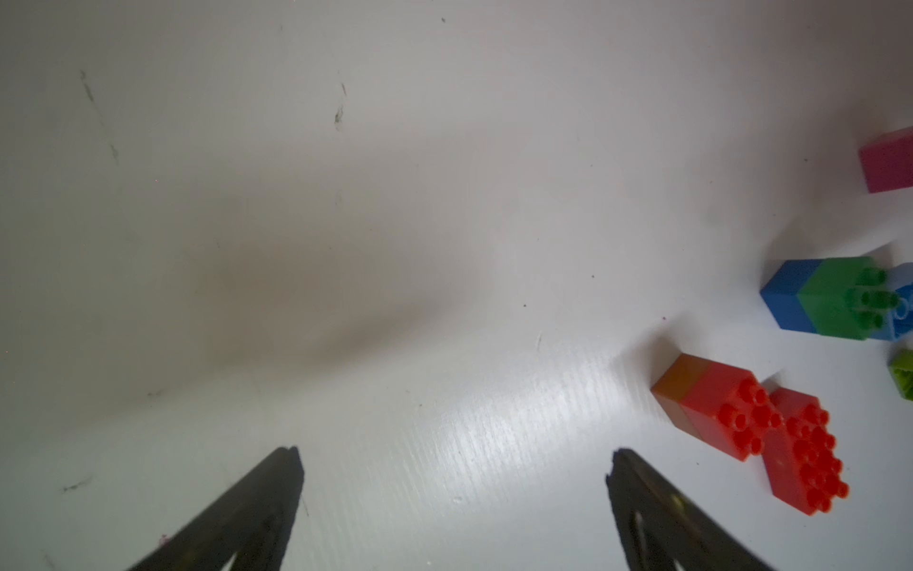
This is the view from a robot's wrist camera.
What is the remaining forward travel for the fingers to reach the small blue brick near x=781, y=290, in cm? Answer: about 11.3 centimetres
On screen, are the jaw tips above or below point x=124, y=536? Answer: above
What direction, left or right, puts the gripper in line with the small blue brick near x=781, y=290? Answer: right
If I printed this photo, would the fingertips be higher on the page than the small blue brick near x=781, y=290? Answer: no
